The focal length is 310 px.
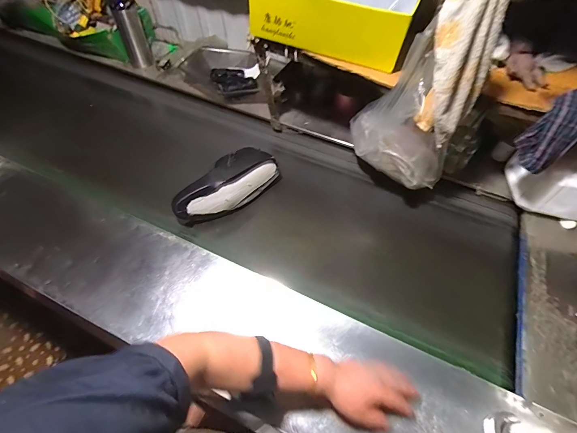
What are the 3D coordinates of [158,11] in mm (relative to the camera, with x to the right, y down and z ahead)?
(-497, -784, 1192)

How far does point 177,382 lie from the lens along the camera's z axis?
33.1cm

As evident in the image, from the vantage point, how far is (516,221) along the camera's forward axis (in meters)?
0.783

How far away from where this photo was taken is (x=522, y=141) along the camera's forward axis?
0.627 m

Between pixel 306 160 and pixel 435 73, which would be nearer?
pixel 435 73

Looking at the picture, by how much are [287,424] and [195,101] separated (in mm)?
1032

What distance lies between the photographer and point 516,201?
2.567ft

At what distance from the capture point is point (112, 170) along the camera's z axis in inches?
52.62

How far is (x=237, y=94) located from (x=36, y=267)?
2.341 feet

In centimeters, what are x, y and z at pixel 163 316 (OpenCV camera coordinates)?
(-24.1, 19.2, 60.2)

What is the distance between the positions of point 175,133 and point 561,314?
1.344 meters

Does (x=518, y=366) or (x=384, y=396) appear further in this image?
(x=518, y=366)

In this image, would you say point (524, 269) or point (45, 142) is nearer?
point (524, 269)

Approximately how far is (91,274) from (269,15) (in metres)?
0.669

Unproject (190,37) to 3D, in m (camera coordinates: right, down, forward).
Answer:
(-0.379, -0.691, 1.209)

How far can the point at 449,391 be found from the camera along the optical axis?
0.541 metres

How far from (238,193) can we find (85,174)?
2.979ft

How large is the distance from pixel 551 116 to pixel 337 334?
0.573 meters

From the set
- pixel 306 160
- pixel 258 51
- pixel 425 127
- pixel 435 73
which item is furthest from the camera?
pixel 306 160

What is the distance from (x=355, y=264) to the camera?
0.887 m

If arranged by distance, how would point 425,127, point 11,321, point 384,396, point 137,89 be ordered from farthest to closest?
1. point 11,321
2. point 137,89
3. point 425,127
4. point 384,396

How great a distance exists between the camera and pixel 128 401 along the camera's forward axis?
0.851 feet

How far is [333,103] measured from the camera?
1018mm
